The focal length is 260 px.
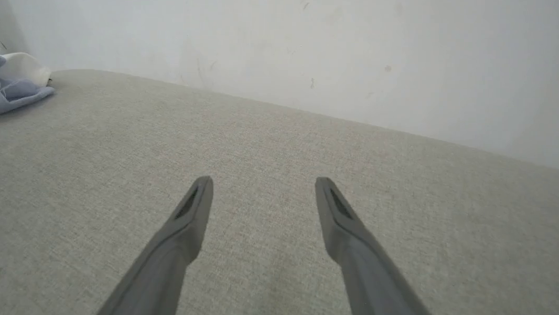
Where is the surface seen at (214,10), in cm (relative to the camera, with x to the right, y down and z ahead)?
(-12.8, -28.9, 49.4)

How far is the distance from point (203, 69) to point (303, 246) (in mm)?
526

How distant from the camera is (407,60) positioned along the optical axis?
41.8 cm

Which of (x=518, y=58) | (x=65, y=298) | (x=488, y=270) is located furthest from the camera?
(x=518, y=58)

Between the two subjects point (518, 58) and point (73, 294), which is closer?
point (73, 294)

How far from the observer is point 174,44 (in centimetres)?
57.1

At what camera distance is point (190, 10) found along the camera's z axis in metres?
0.513

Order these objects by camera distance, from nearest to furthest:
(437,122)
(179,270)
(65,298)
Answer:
(179,270), (65,298), (437,122)

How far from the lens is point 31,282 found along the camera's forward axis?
0.422ft

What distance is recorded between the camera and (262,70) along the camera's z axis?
52.3cm

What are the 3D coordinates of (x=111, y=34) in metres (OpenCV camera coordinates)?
(-0.435, -0.317, 0.629)

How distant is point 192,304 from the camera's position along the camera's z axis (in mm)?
127

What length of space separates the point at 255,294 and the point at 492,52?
45.3 centimetres

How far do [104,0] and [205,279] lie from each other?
737 mm

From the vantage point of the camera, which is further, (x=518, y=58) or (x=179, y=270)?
(x=518, y=58)

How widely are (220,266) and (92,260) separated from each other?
0.242ft

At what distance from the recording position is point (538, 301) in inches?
5.60

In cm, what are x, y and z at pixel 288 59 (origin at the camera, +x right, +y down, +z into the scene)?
(1.7, -18.8, 49.0)

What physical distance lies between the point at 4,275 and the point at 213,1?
0.512 metres

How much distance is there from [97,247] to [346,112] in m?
0.450

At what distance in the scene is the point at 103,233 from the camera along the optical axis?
155 millimetres

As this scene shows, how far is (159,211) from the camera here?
17.2cm

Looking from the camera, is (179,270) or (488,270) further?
(488,270)
